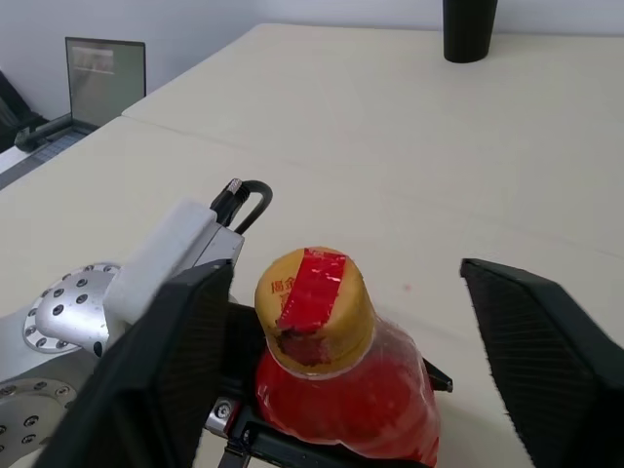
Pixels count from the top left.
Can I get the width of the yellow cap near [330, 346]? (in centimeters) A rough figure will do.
3 centimeters
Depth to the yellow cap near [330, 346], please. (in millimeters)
94 millimeters
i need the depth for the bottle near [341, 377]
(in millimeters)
112 millimeters
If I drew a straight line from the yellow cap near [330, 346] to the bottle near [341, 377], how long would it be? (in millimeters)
24 millimeters
